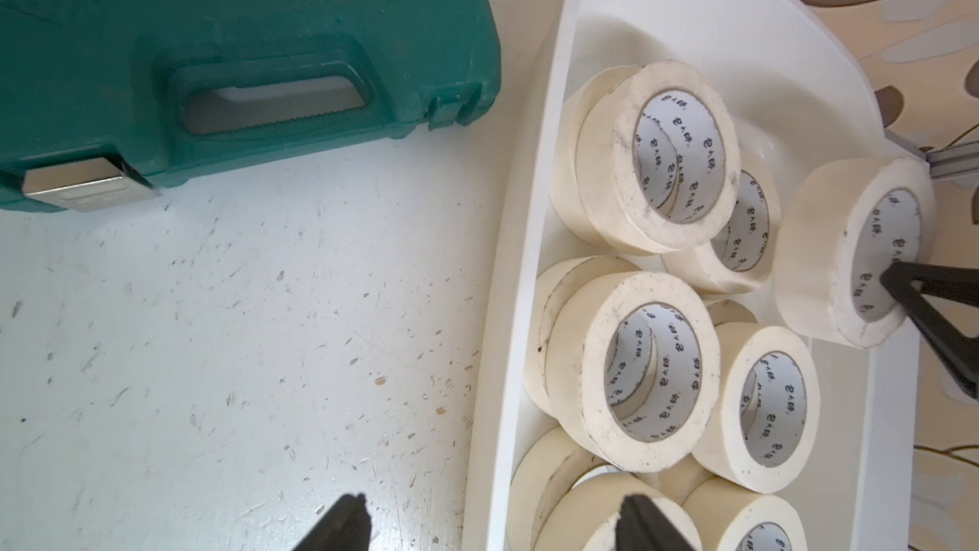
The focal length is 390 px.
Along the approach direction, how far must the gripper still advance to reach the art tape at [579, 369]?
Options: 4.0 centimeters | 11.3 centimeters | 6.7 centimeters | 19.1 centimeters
11.3 centimeters
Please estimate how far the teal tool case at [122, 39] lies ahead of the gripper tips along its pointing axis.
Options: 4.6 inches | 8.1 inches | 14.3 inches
4.6 inches
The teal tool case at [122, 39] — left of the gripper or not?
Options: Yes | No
Yes
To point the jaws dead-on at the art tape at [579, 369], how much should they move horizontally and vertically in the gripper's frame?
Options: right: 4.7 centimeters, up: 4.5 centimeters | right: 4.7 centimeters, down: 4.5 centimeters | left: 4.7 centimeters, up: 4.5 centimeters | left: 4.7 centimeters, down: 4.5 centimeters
right: 4.7 centimeters, down: 4.5 centimeters
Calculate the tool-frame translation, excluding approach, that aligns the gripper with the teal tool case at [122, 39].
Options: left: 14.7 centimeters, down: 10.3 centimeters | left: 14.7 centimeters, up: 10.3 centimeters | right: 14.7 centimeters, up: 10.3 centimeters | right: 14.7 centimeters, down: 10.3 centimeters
left: 14.7 centimeters, up: 10.3 centimeters
